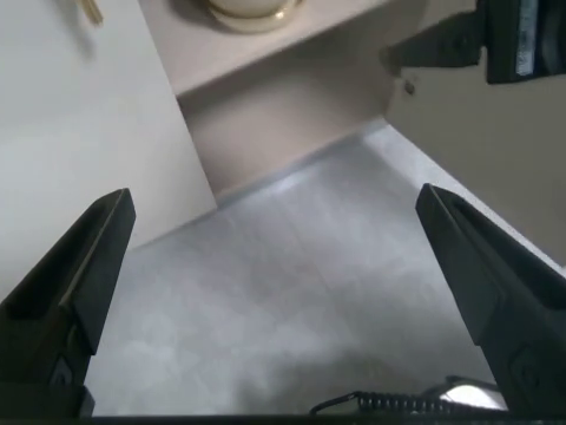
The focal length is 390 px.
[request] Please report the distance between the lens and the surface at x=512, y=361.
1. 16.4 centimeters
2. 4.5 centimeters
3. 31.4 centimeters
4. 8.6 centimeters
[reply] 4.
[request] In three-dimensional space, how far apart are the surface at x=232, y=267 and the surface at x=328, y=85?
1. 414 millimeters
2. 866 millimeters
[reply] 1.
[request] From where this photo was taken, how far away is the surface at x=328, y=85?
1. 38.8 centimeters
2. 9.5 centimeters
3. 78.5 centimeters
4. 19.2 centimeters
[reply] 3.
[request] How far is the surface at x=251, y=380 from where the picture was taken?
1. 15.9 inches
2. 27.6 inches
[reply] 2.
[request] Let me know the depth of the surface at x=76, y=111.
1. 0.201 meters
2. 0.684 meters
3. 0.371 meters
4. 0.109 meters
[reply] 3.
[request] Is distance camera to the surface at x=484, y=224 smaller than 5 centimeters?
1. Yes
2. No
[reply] 2.
